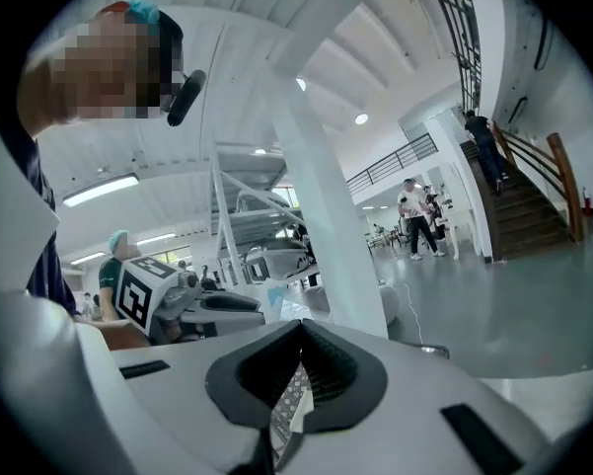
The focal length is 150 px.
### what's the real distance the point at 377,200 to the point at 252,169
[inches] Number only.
237.6

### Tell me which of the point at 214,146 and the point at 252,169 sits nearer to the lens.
point at 214,146

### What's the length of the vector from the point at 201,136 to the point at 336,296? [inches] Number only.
86.5

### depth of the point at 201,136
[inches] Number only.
57.1

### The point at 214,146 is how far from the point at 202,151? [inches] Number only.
56.7

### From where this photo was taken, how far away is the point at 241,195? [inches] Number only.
36.1

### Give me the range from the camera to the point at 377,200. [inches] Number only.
223.6

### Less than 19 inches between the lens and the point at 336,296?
no

